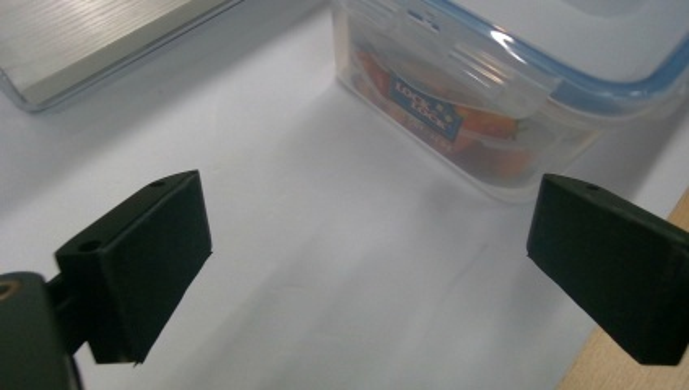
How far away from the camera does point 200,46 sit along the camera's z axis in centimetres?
19.5

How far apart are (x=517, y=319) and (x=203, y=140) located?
15.0 centimetres

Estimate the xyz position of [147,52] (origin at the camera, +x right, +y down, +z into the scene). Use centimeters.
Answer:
(-10.7, -7.7, 19.0)

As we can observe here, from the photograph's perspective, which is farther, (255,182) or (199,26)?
(199,26)

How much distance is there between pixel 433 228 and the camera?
0.142 m

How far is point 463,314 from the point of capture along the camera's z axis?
0.126m

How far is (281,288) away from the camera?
13.0cm

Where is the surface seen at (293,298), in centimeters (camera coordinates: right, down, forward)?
(-1.9, 3.8, 12.9)

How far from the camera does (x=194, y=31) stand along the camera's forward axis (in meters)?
0.201

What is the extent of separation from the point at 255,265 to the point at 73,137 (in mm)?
113

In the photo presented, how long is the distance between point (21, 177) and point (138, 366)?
0.344 ft

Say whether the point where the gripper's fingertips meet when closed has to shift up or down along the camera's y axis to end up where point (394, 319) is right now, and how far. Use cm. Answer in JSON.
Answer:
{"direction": "down", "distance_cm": 4.2}

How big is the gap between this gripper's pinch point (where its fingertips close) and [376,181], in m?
0.042

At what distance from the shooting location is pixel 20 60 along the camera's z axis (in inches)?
6.70

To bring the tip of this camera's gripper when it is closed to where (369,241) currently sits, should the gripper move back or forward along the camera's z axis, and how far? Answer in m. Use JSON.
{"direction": "forward", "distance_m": 0.028}

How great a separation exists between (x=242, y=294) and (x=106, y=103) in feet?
0.411

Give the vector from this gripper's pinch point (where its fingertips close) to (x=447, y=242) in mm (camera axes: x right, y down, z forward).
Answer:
(31, 17, 27)

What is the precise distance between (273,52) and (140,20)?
7.1 centimetres

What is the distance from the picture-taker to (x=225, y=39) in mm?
198

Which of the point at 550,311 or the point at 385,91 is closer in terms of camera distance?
the point at 550,311

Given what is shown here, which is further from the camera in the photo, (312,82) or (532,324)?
(312,82)

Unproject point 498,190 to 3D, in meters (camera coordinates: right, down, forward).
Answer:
(0.065, -0.002, 0.150)

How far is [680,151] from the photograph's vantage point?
159 millimetres

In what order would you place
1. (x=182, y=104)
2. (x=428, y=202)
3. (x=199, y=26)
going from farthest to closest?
1. (x=199, y=26)
2. (x=182, y=104)
3. (x=428, y=202)

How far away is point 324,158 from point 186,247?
0.084 meters

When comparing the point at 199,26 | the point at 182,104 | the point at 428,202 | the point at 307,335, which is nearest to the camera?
the point at 307,335

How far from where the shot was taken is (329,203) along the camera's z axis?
147 mm
